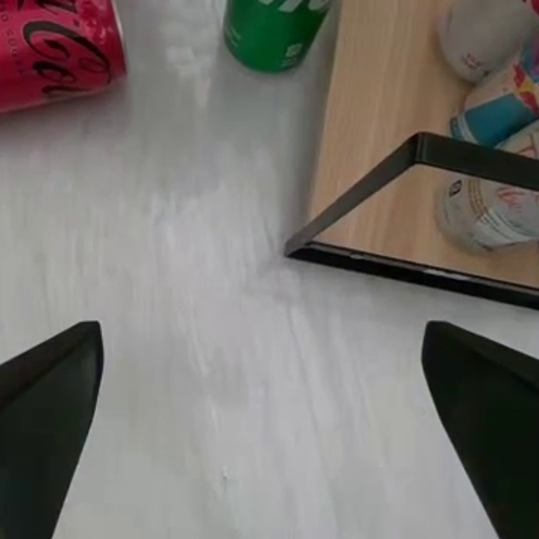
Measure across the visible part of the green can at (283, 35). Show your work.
Real size: about 6.3 cm
Endpoints: (225, 35), (315, 35)
Size in the image = 315 - 225 = 90 px
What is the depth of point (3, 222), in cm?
31.8
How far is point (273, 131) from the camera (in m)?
0.350
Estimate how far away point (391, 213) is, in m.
0.299
